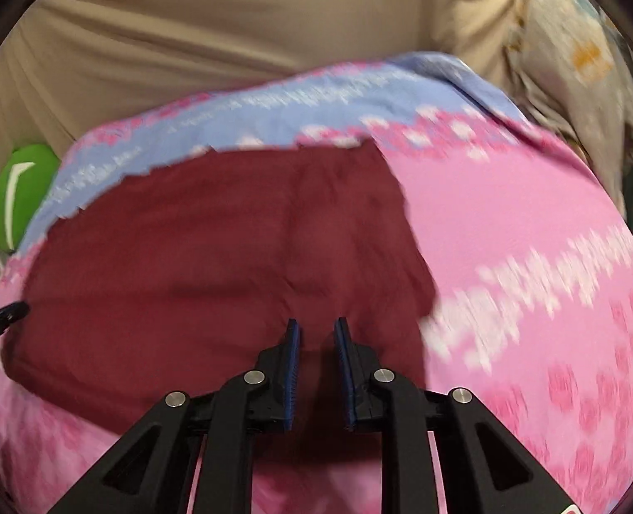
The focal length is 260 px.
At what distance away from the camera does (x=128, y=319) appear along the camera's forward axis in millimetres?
137

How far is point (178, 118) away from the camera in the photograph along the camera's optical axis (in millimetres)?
452

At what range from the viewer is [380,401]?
70 millimetres

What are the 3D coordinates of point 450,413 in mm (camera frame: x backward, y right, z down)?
(-59, 40, 46)

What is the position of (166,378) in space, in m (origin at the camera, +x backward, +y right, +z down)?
(-0.116, -0.085, 0.068)

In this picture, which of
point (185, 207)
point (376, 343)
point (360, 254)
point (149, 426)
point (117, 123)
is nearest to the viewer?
point (149, 426)

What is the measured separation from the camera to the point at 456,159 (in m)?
0.27

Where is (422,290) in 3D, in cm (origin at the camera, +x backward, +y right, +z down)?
(-15.4, 6.8, 2.1)

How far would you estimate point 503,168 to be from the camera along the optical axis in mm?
251

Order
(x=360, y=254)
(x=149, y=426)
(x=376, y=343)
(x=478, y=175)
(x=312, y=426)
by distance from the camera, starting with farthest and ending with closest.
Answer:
(x=478, y=175), (x=360, y=254), (x=376, y=343), (x=312, y=426), (x=149, y=426)

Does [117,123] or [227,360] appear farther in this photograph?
[117,123]

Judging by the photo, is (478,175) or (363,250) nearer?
(363,250)

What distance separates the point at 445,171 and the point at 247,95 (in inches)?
16.34

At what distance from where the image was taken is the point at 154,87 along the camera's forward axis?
0.41 m

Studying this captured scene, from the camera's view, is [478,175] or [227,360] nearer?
[227,360]

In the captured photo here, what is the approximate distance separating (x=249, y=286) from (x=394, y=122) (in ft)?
1.06

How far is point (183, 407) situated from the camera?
59 mm

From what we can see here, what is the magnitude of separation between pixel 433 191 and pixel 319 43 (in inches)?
17.33

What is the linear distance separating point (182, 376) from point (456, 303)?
17.5cm

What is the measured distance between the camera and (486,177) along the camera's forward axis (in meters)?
0.24

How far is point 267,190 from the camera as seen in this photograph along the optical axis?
7.85 inches

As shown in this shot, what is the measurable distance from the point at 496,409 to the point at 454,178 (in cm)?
23.0

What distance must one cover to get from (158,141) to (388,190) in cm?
46.0
